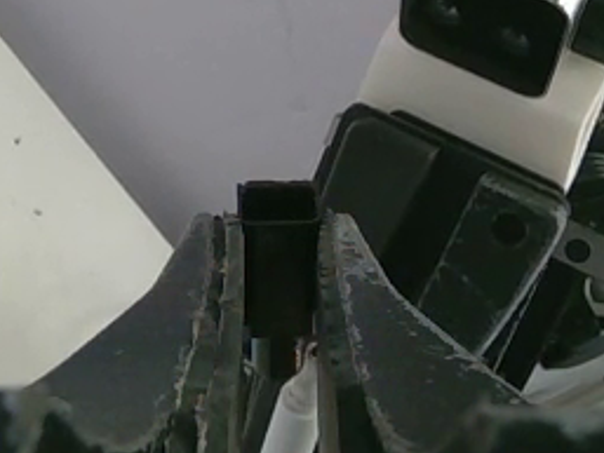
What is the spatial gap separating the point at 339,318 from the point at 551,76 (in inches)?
5.54

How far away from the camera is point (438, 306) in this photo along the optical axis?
0.713 feet

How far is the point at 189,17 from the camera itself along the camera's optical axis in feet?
2.465

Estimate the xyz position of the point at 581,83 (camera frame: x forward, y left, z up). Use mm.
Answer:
(226, -69, 36)

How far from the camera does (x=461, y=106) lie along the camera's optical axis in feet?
0.773

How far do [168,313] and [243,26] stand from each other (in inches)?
26.49

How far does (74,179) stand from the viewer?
736mm

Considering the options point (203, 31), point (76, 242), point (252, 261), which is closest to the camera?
point (252, 261)

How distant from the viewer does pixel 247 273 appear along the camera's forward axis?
5.14 inches

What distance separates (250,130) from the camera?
78.6cm

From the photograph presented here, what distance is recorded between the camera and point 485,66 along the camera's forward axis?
22.8 cm

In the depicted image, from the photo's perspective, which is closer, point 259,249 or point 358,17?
point 259,249

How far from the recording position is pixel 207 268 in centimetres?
11.5

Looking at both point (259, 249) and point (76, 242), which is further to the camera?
point (76, 242)

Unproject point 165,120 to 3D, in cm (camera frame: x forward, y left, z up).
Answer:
(79.2, 11.8, 9.3)

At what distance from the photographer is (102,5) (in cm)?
75.7

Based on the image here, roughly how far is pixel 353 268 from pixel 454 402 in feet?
0.134

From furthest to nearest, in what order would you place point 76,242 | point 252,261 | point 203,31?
point 203,31 → point 76,242 → point 252,261

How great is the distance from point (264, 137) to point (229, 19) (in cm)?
10.5

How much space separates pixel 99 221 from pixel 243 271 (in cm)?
63.4

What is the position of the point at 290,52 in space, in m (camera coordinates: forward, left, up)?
(0.752, 0.010, 0.144)

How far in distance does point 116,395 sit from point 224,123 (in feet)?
2.356
